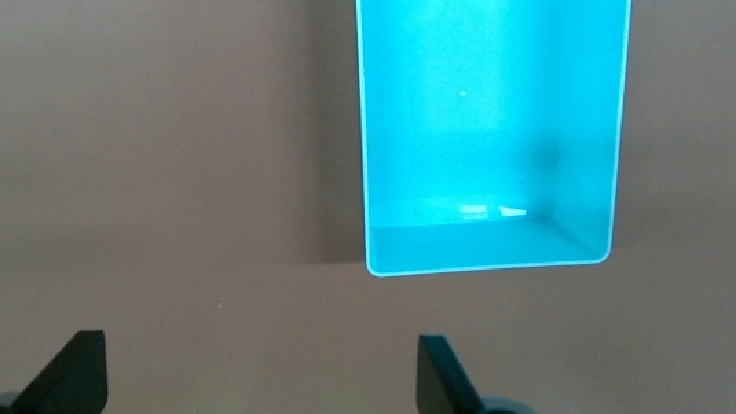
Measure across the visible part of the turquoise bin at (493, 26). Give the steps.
Real size ≈ 25.1 cm
Edge pixels: (361, 101), (622, 91)
Size in pixels = √((622 − 361)² + (101 − 91)²) = 261 px
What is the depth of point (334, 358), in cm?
66.1
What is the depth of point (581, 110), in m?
0.55
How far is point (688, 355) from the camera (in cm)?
66.2
